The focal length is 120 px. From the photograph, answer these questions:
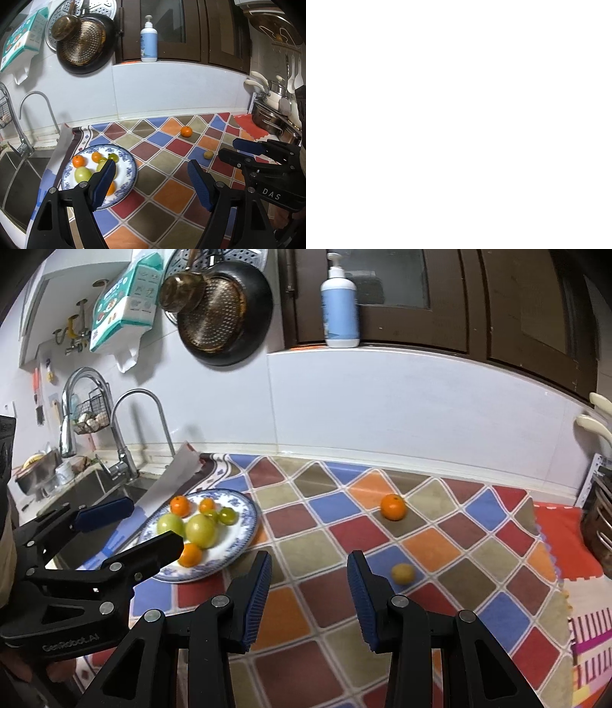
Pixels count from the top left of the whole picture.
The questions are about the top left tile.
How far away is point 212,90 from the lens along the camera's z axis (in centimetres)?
44.8

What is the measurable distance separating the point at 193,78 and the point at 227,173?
357 millimetres

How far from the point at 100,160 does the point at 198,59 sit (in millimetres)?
543

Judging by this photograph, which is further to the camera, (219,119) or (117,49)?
(219,119)

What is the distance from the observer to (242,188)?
8.14 inches

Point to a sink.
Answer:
[17,168]

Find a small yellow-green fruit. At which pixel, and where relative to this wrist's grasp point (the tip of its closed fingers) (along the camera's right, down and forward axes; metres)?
(208,154), offset (0.160, 0.035, 0.169)

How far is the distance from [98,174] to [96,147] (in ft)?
0.970

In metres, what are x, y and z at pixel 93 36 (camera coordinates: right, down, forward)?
(-0.174, -0.277, 0.235)

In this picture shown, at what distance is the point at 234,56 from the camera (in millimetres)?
424

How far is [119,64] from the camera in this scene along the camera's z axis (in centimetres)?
34.3

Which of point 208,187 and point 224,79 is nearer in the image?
point 208,187

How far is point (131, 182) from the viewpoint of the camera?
244 millimetres

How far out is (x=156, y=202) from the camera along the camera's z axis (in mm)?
214

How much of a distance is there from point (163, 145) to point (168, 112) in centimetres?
15.3

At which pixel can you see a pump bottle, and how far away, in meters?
(148, 42), 0.319 meters

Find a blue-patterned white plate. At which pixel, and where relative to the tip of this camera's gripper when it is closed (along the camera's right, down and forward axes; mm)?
(130, 168), offset (-54, 62, 150)

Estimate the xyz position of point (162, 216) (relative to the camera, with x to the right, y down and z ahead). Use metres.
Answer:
(0.021, 0.170, 0.185)

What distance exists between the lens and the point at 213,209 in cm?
5.6

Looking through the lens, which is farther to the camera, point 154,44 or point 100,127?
point 100,127

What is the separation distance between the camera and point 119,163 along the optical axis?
0.303m
